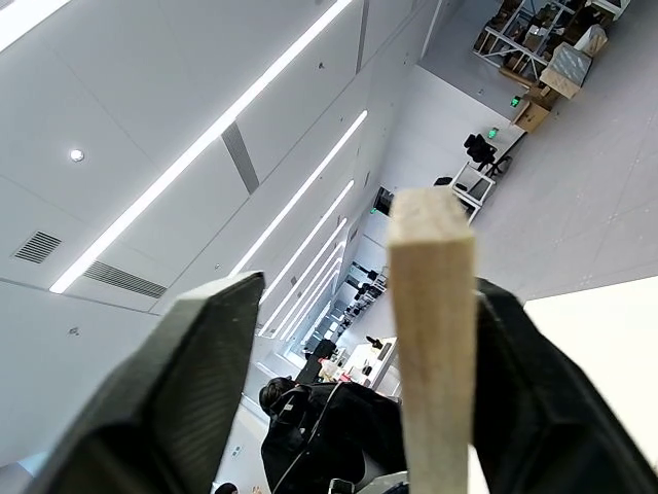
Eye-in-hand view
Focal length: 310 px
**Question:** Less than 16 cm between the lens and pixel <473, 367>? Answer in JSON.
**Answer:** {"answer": true}

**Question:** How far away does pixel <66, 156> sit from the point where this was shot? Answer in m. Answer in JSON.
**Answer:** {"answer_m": 1.631}

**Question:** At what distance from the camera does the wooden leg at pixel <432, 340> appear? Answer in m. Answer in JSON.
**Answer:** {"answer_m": 0.063}

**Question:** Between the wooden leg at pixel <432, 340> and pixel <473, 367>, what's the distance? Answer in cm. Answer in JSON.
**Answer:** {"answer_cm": 1.1}

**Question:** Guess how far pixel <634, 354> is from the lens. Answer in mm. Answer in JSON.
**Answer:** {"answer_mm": 419}

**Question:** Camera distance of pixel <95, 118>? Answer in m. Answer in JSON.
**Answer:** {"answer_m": 1.647}

